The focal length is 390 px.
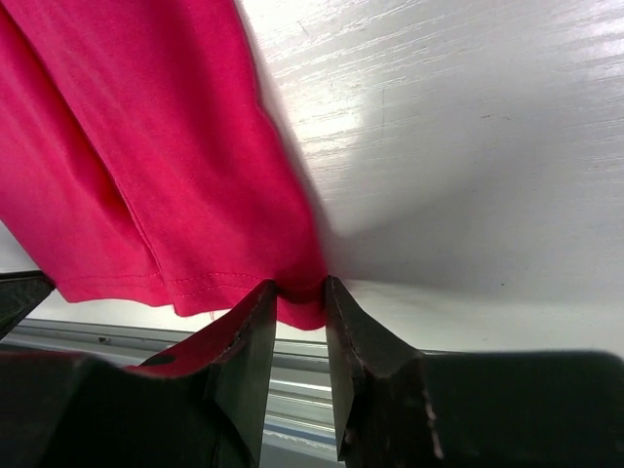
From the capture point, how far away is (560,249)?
4.41 inches

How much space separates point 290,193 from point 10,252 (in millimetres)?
261

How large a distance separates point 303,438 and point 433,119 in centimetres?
24.6

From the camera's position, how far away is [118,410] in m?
0.04

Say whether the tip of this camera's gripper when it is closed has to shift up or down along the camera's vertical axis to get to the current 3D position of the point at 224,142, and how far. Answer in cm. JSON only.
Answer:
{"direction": "up", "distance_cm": 5.1}

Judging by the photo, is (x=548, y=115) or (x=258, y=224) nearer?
(x=548, y=115)

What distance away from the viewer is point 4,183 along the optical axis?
0.21 meters

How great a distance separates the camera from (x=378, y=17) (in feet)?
0.31

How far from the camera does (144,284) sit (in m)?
0.21

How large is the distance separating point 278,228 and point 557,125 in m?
0.09

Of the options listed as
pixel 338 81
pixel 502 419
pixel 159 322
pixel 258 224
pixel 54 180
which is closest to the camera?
pixel 502 419

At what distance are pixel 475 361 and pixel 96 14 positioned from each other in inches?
5.27

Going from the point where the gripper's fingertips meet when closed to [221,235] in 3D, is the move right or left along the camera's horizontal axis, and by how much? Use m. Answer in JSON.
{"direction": "left", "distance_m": 0.031}

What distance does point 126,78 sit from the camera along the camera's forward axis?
0.12 meters

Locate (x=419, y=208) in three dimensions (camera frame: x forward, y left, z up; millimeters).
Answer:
(123, -34, 9)

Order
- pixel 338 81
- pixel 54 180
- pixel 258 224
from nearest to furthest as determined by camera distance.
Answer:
pixel 338 81, pixel 258 224, pixel 54 180

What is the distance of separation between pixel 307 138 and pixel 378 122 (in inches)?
0.96

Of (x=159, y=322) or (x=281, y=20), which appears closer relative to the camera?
(x=281, y=20)

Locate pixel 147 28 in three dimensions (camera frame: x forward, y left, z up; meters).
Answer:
(0.110, 0.048, 0.060)

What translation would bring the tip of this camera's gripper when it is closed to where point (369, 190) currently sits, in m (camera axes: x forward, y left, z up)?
(-0.023, -0.023, 0.034)

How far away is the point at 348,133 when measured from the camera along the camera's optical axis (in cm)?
11.7

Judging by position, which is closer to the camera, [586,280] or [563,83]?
[563,83]

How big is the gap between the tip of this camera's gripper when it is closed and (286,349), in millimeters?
74

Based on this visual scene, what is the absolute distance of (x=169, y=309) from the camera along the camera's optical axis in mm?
232

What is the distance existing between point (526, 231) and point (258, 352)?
8.6 centimetres

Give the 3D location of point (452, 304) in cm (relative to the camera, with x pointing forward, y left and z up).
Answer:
(14.2, -5.1, -2.5)

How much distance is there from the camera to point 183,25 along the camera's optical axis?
109 millimetres
